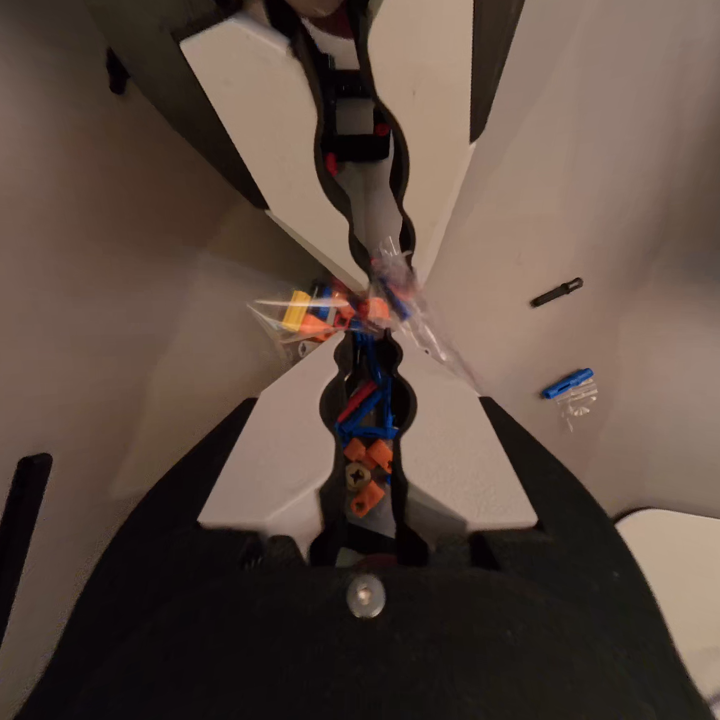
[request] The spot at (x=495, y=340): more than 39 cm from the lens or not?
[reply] nope
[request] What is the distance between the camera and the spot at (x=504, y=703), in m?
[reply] 0.039 m
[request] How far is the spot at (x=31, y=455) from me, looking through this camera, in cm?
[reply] 14.9 cm
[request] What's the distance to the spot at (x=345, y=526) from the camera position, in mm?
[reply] 147 mm
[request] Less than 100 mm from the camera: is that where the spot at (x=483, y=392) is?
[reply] nope
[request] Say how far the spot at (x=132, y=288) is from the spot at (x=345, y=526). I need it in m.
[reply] 0.144 m
